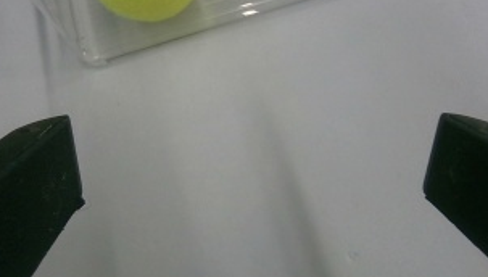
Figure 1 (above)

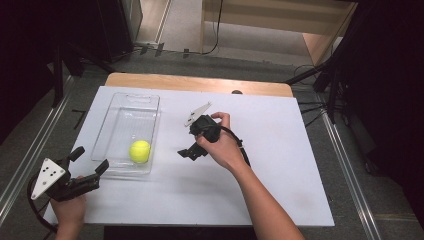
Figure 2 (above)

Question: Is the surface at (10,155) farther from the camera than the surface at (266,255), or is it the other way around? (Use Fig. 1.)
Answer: surface at (266,255)

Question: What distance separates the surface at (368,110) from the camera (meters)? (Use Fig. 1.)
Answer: 0.202

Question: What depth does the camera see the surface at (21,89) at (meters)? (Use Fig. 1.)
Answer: 0.203

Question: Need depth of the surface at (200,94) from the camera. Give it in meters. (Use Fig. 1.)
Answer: 0.204

